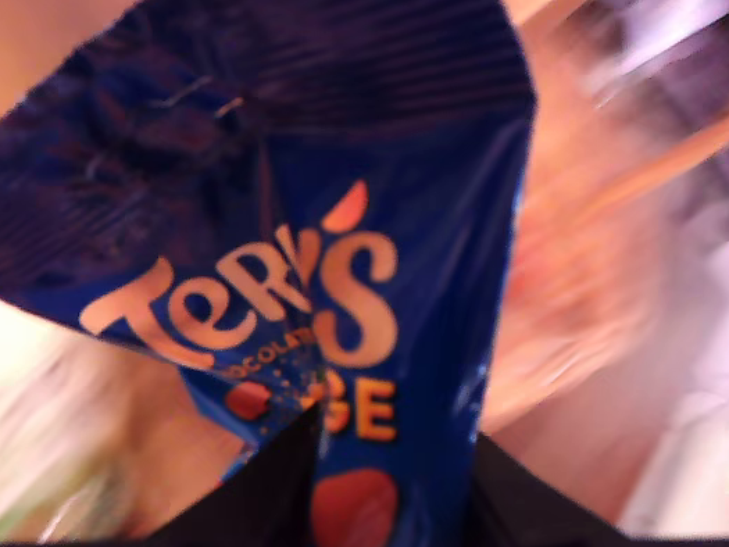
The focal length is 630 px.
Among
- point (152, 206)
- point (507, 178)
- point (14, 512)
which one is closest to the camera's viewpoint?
point (507, 178)

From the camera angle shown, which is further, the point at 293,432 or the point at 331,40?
the point at 293,432

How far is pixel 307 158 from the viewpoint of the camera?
8.6cm

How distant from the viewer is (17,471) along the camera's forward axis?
0.299 metres

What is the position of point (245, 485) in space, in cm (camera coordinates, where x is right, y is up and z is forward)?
(-1.8, -3.2, 9.3)

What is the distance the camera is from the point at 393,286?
80 mm

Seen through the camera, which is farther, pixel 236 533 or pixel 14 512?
pixel 14 512

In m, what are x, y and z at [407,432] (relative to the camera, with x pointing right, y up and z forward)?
(0.006, -0.021, 0.083)

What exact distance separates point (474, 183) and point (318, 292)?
0.080 feet

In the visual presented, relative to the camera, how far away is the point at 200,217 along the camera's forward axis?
106mm

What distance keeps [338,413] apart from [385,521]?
0.017 m

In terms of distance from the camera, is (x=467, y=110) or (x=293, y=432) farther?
(x=293, y=432)

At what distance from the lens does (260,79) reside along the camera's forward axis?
0.089m

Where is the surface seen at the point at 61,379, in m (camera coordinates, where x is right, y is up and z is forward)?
(-0.156, -0.055, 0.323)

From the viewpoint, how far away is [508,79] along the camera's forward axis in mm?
78

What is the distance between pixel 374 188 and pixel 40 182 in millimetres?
61

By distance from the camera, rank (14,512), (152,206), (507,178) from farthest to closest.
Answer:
(14,512) → (152,206) → (507,178)

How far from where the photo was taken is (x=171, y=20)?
0.089m

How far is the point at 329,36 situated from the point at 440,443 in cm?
5.5

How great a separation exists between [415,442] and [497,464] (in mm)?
23

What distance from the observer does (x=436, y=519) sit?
0.087 m

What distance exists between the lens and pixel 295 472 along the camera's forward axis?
3.85 inches

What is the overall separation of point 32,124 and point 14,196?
0.014 meters
